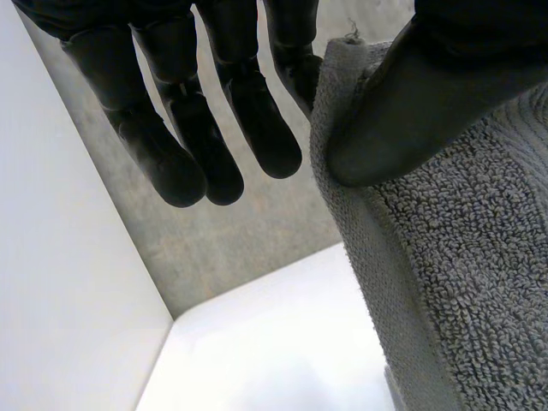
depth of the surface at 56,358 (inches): 14.0
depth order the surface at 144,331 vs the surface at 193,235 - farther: surface at 193,235
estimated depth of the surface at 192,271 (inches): 27.1
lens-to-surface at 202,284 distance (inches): 27.3
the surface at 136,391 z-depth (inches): 17.8
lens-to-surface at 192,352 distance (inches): 20.0
